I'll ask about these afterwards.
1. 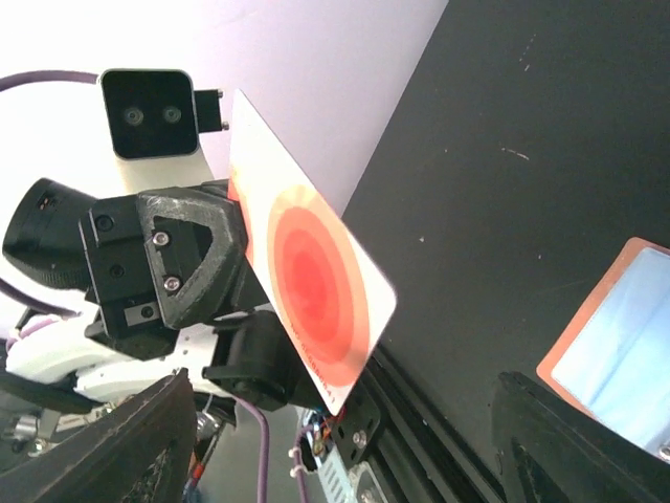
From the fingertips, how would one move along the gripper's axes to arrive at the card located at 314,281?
Left 0.008 m, up 0.017 m, forward 0.024 m.
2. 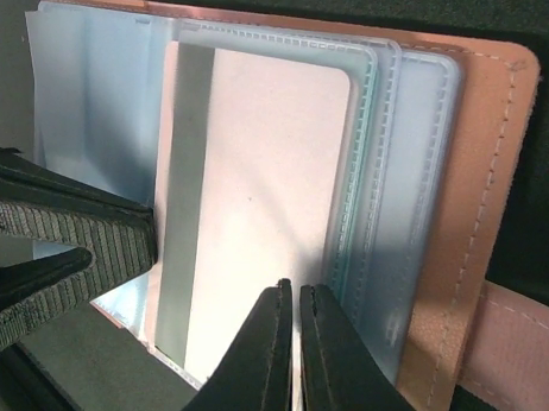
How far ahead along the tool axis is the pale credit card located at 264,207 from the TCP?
About 0.016 m.
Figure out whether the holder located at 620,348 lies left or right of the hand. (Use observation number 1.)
Right.
